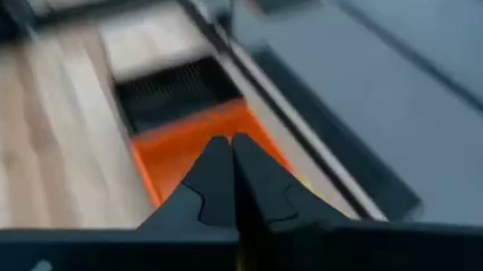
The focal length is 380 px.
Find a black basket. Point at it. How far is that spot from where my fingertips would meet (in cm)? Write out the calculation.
Where the fingertips would meet: at (223, 151), depth ≈ 10.9 cm
Black basket: at (190, 86), depth ≈ 58.4 cm
Forward = object depth − fingertip depth = 58.4 − 10.9 = 47.5 cm
Right of the fingertips ≈ -0.6 cm
Down from the fingertips ≈ -1.8 cm
Straight-line distance = √(forward² + right² + down²) = √(47.5² + (-0.6)² + (-1.8)²) = 47.5 cm
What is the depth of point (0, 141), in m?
0.577
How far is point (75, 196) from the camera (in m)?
0.516
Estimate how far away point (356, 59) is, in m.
1.911
